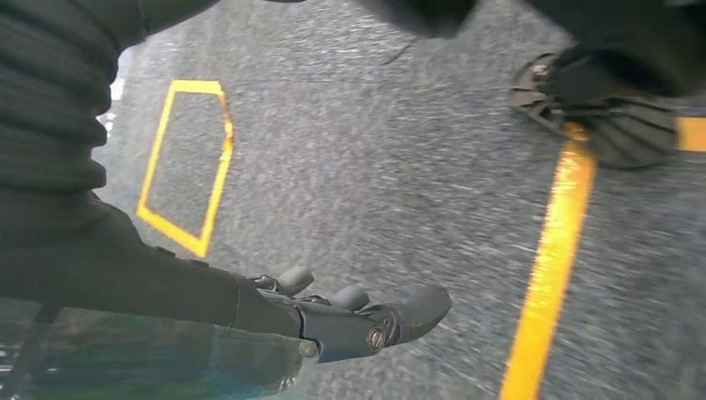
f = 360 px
What's the distance to the spot at pixel (140, 112) from the camera position?
A) 1796 mm
B) 6186 mm
C) 3333 mm
D) 967 mm
Answer: A) 1796 mm
What's the camera depth reading for the spot at pixel (596, 116)?
A) 368 mm
B) 745 mm
C) 524 mm
Answer: C) 524 mm
Estimate how far from the lens the spot at pixel (475, 350) is.
A) 572 mm
B) 314 mm
C) 172 mm
D) 1044 mm
Answer: A) 572 mm
